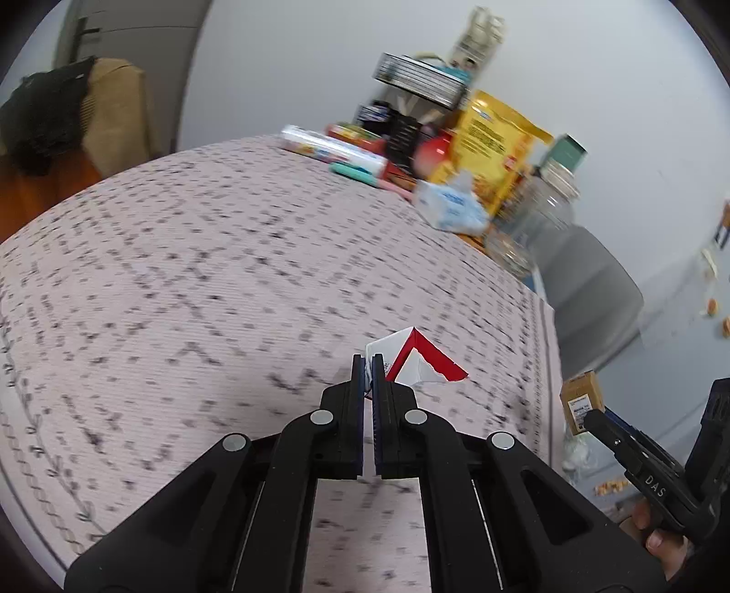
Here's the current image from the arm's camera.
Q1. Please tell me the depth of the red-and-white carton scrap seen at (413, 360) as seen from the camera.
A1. 0.143 metres

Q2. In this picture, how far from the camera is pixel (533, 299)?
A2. 0.453 metres

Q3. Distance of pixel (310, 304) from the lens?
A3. 0.246 metres

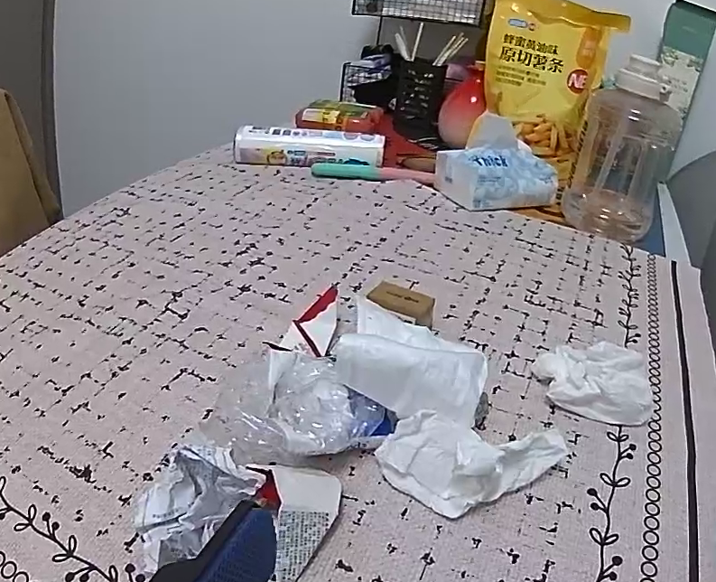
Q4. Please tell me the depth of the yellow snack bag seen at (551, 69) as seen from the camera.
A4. 0.740 metres

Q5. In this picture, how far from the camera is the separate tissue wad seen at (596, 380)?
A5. 0.343 metres

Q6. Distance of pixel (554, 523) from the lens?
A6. 0.276 metres

